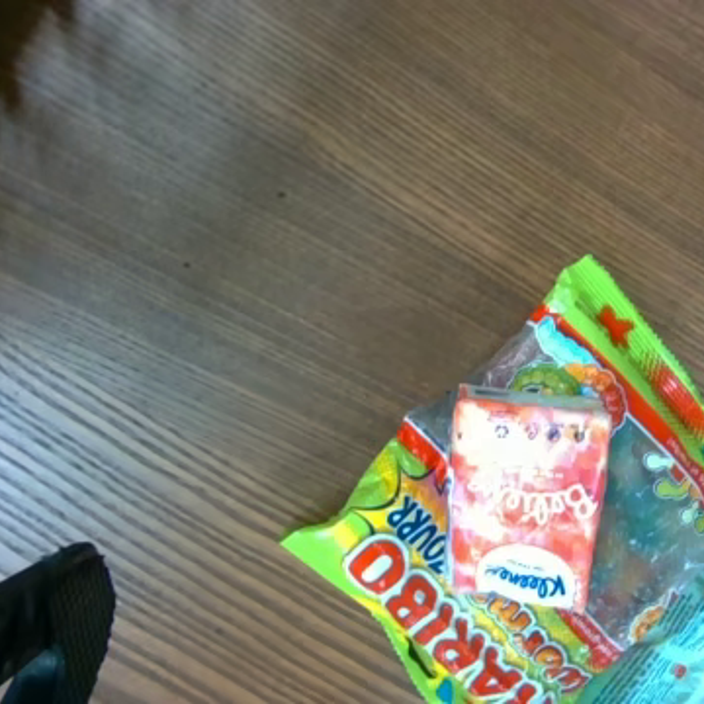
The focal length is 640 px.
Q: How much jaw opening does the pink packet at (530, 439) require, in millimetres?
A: 51
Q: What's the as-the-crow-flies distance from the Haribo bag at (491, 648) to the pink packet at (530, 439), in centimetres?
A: 9.8
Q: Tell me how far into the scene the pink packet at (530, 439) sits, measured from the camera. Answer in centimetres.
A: 20.8
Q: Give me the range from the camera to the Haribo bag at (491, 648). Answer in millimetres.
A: 249
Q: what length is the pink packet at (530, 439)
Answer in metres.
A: 0.072
